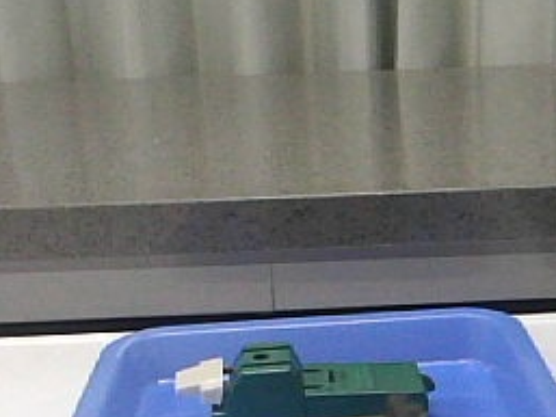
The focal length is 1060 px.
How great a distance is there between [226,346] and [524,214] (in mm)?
229

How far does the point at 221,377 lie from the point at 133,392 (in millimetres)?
87

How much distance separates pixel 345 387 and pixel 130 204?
239mm

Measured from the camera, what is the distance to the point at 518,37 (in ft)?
4.191

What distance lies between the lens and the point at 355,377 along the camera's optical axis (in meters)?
0.587

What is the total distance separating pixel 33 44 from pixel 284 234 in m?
0.685

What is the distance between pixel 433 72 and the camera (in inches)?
49.56

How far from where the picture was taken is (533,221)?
73.1 centimetres

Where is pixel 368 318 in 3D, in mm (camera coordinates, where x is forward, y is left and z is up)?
(675, -58, -71)

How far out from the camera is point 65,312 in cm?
77.3

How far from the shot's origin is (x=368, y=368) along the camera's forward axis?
0.596 metres

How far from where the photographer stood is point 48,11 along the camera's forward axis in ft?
4.350

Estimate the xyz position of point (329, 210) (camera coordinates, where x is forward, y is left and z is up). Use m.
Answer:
(0.736, -0.036, -0.001)

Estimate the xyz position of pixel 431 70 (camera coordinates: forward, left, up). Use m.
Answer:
(1.281, -0.186, 0.168)

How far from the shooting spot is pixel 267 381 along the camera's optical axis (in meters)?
0.564

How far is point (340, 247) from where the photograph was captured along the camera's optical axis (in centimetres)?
74.5

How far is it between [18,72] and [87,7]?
0.374 feet

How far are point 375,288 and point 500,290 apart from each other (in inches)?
3.58
